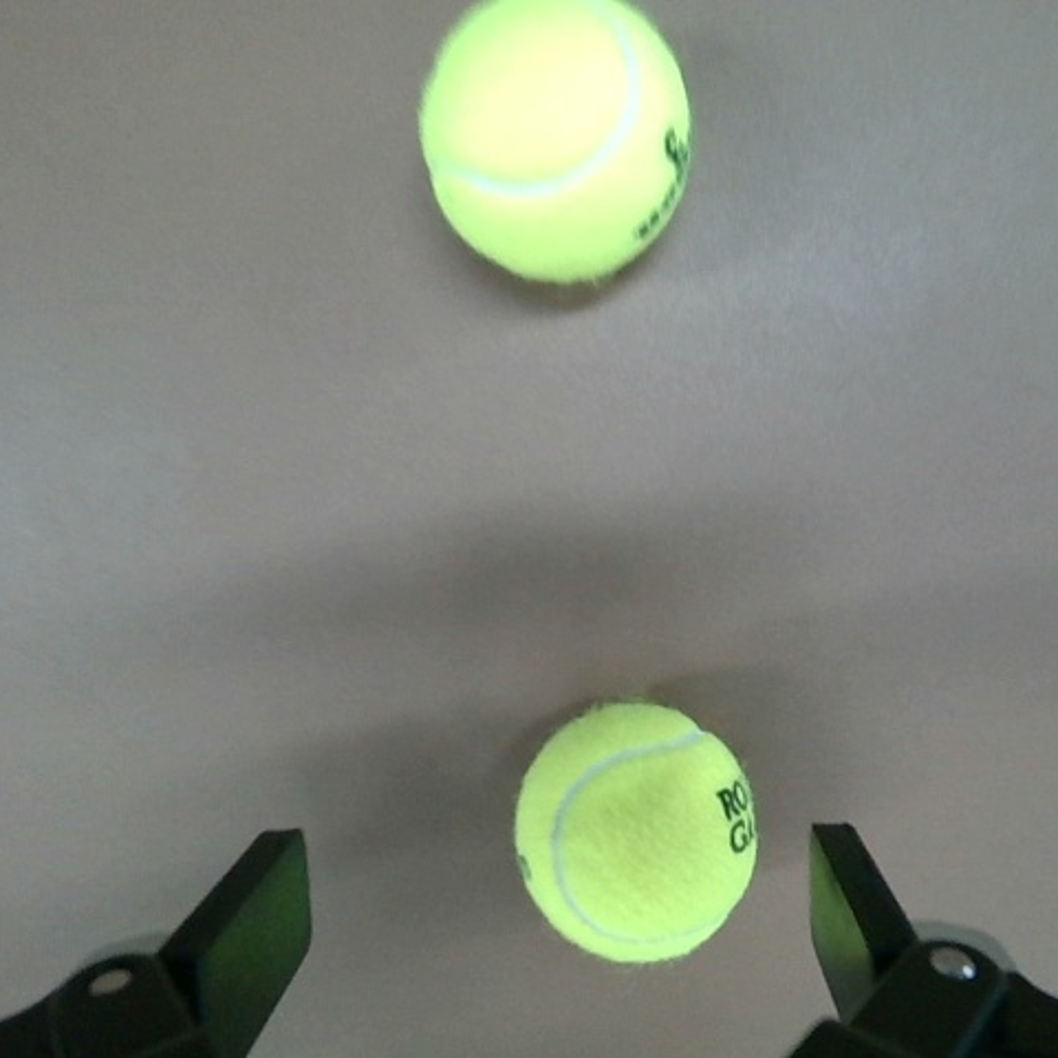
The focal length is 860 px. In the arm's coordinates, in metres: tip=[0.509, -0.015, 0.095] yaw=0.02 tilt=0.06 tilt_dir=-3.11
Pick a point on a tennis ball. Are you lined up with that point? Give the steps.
Tennis ball: at (554, 111)
Going straight down, the gripper lands at: (590, 715)
Offset right in the image: about -0.002 m
Offset up in the image: about 0.149 m
Image right, in the arm's axes = (cos(yaw), sin(yaw)) = (cos(0.02), sin(0.02)) = (1.000, 0.020)
Image up, in the arm's axes = (-sin(yaw), cos(yaw)) = (-0.020, 1.000)
Move = offset right * image right + offset up * image up = -0.002 * (1.000, 0.020) + 0.149 * (-0.020, 1.000) = (-0.005, 0.149) m
New position = tip + move = (0.509, -0.015) + (-0.005, 0.149) = (0.504, 0.134) m
Distance to move = sqrt((-0.005)^2 + 0.149^2) = 0.149 m
Lined up (within 0.02 m)? 0.149 >= 0.02, so no
